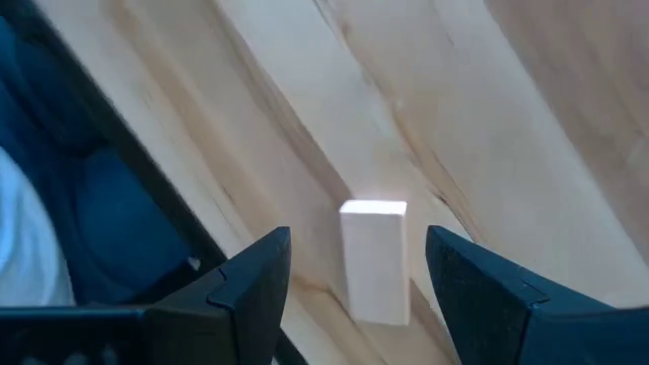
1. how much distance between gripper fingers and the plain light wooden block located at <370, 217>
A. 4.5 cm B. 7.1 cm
A
